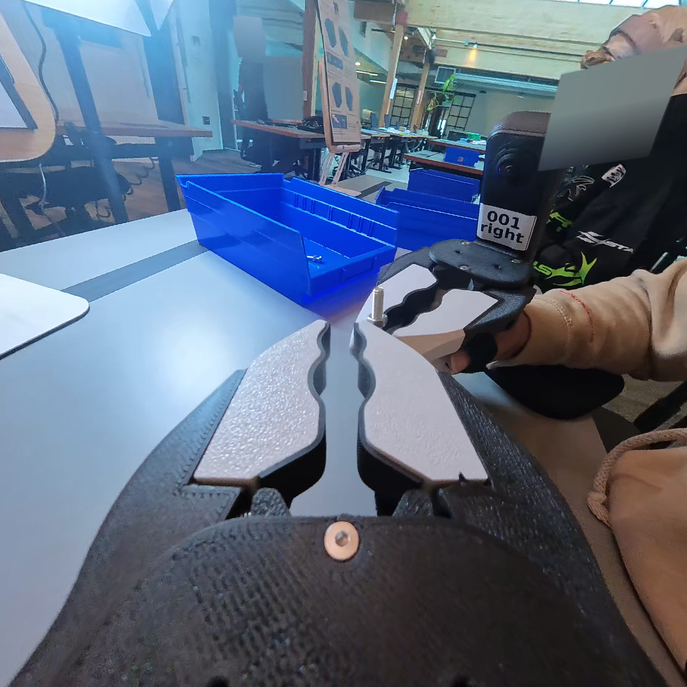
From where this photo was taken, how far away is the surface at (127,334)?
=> 30.3 cm
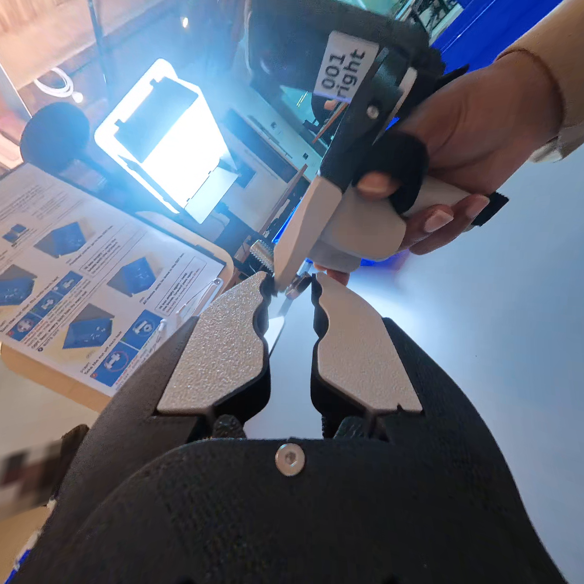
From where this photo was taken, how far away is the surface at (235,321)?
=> 9.2 cm
